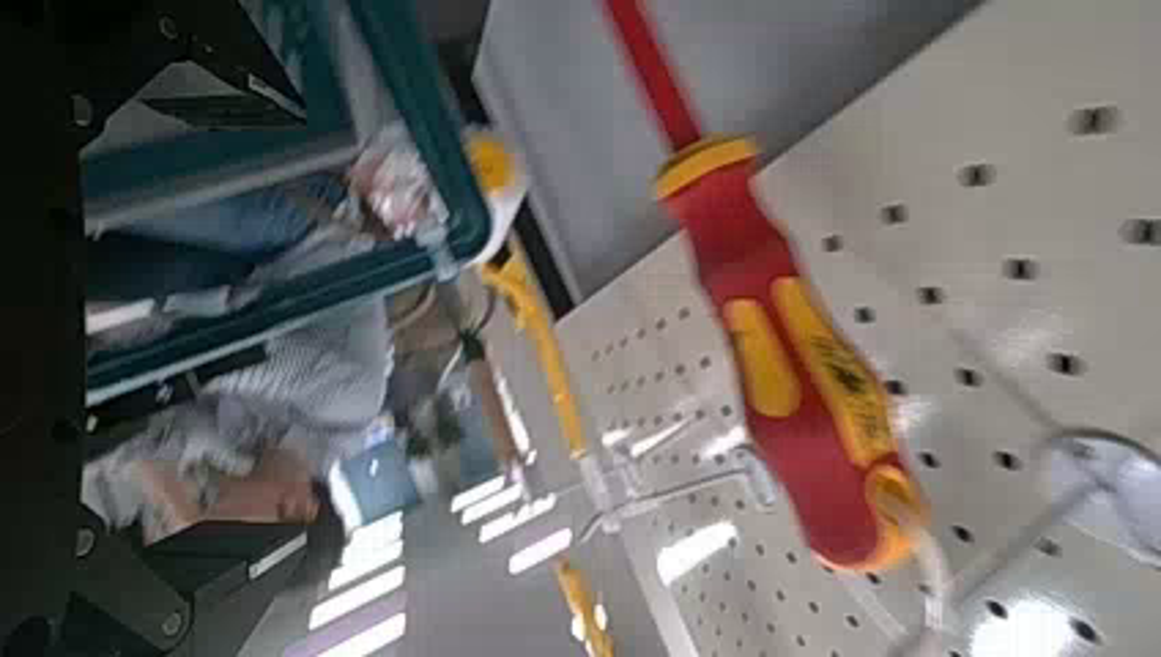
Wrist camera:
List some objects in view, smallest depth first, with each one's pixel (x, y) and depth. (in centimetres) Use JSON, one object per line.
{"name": "white perforated pegboard", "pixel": [984, 225], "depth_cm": 16.9}
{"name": "yellow pole", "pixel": [510, 280], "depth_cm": 31.0}
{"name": "yellow pole", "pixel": [573, 584], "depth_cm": 43.5}

